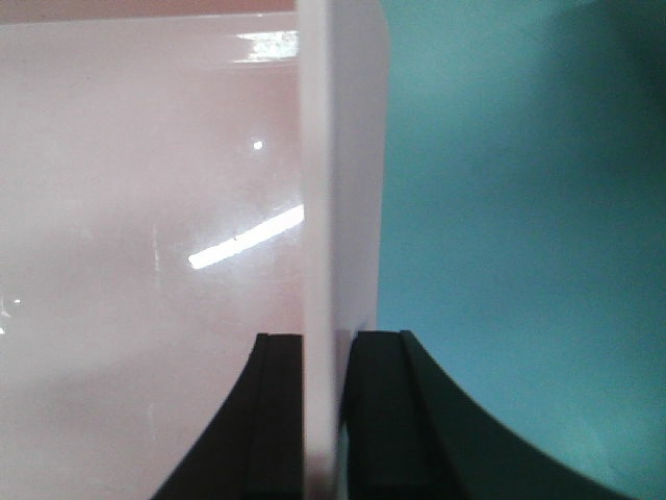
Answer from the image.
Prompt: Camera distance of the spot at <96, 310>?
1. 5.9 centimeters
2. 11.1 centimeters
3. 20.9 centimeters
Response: 3

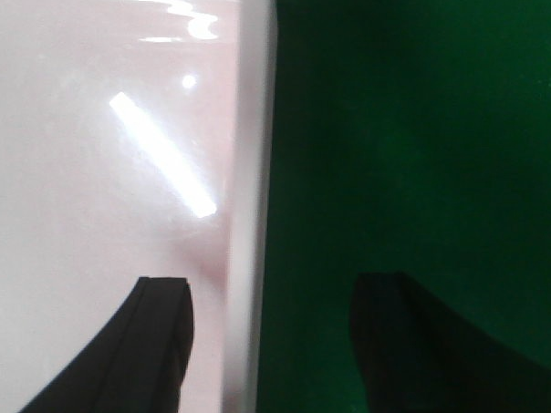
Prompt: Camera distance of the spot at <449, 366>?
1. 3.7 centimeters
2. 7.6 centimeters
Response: 2

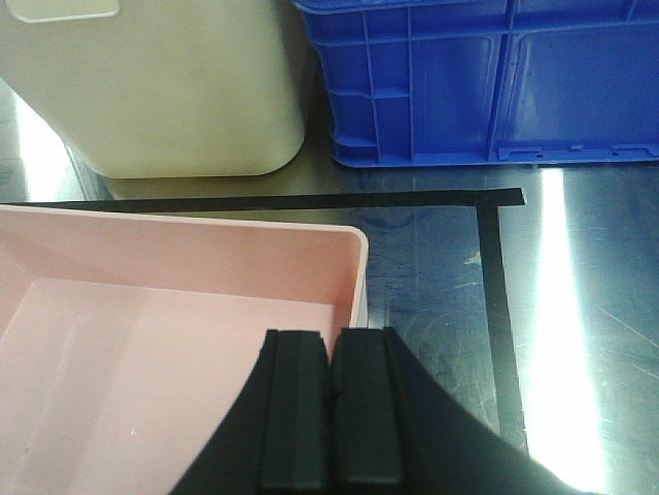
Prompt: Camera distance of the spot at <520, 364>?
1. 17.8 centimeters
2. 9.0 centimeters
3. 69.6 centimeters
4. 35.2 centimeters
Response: 4

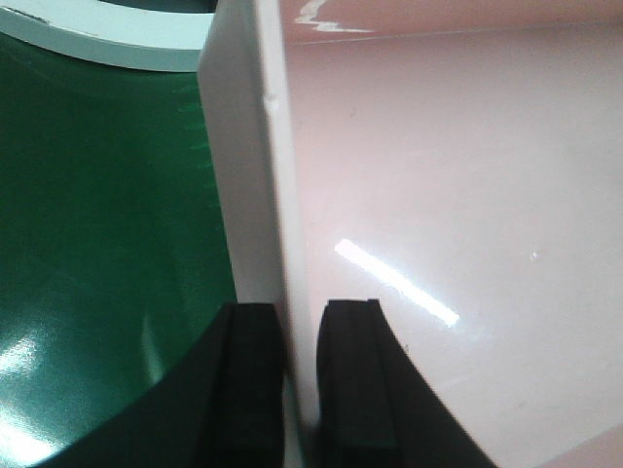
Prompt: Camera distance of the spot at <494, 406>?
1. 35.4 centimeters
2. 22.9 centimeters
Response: 2

